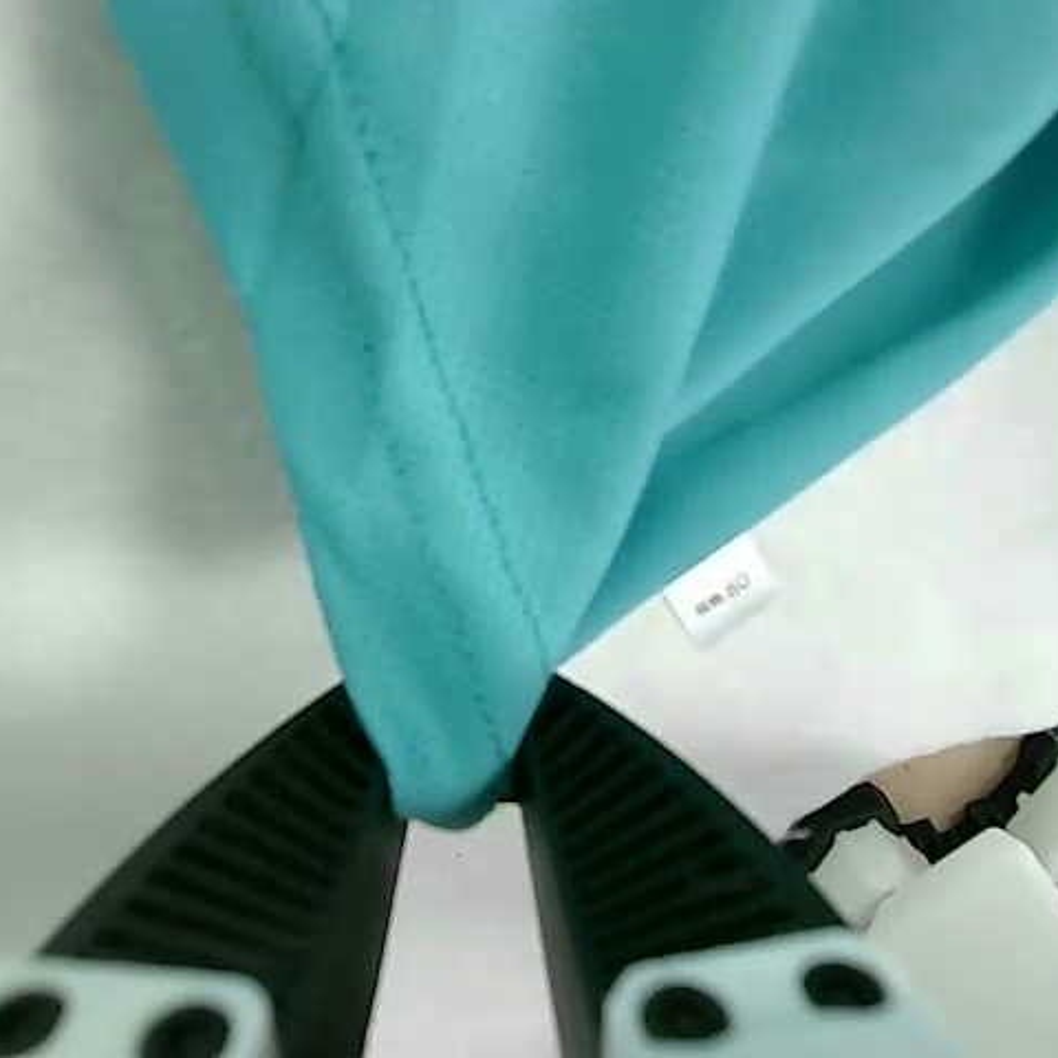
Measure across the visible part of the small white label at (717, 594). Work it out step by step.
Real span ≈ 1.9 cm
Opposite edges: (680, 621), (766, 560)
Span in pixels = √((766 - 680)² + (621 - 560)²) = 105 px
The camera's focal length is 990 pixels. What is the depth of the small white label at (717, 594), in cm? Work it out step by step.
Depth = focal length · real span / span in pixels = 990 · 1.9 / 105 = 17.9 cm
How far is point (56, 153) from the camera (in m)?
0.111
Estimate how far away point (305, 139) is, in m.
0.095
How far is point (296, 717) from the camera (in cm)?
11.4
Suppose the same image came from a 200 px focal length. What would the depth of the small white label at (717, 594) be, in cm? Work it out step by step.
Depth = focal length · real span / span in pixels = 200 · 1.9 / 105 = 3.6 cm
